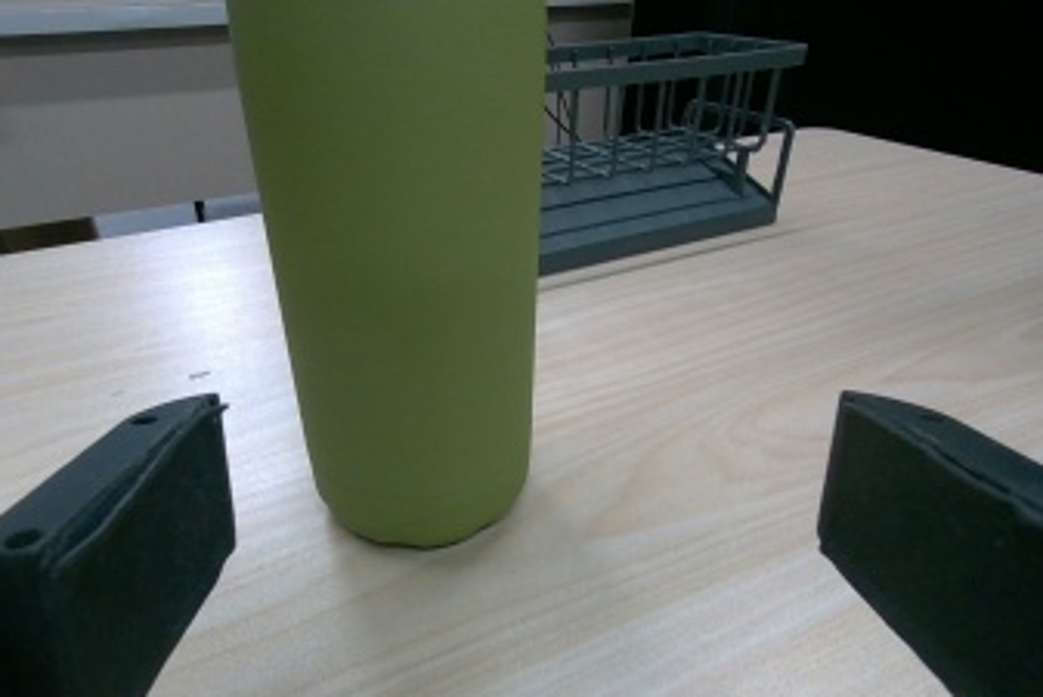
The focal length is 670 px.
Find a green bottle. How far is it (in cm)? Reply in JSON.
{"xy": [388, 85], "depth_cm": 13.1}
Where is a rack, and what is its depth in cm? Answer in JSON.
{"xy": [694, 125], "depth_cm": 42.0}
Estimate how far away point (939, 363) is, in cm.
28.6
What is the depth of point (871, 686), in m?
0.161
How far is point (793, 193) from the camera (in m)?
0.490
